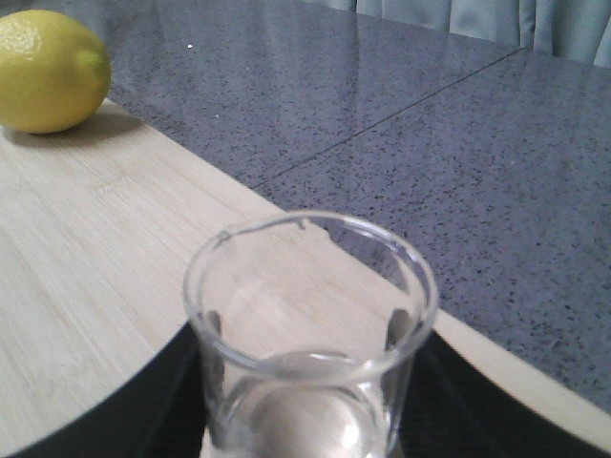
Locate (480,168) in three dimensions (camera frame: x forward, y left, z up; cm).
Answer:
(26.4, -9.7, 2.8)

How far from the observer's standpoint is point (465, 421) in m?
0.07

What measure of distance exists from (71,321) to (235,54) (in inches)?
13.35

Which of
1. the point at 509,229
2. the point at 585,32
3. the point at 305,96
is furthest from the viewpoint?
the point at 585,32

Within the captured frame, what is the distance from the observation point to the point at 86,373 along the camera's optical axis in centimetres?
14.5

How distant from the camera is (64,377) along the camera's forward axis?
144 mm

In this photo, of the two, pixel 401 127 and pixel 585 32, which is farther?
pixel 585 32

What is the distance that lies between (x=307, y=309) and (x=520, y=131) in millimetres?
239

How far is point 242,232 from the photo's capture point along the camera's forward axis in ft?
0.34

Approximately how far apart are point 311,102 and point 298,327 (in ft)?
0.83

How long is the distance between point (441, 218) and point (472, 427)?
0.17m

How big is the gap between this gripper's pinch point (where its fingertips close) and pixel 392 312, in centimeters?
2.6

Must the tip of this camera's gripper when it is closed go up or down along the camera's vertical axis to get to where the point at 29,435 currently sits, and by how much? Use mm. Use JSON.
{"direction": "down", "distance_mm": 28}

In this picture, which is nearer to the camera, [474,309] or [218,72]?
[474,309]

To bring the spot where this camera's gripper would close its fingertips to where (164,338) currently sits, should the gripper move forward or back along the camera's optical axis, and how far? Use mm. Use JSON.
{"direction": "forward", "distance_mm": 37}

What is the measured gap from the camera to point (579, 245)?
8.23 inches

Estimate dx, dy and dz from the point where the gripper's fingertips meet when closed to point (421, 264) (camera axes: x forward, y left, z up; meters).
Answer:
(0.057, -0.041, 0.015)

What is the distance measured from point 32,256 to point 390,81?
283mm

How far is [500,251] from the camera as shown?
0.682ft

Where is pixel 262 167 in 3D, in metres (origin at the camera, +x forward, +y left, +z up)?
(0.273, 0.027, 0.030)

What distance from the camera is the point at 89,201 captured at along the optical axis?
22.0 cm

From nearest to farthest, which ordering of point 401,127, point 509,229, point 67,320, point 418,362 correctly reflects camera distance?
point 418,362 → point 67,320 → point 509,229 → point 401,127

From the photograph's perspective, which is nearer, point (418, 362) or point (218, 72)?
point (418, 362)

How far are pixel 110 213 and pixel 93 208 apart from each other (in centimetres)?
1.0

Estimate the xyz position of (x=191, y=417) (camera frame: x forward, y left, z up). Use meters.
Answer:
(0.089, 0.022, -0.038)

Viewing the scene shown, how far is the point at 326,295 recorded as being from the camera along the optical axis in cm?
11.6

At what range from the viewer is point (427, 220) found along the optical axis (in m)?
0.23
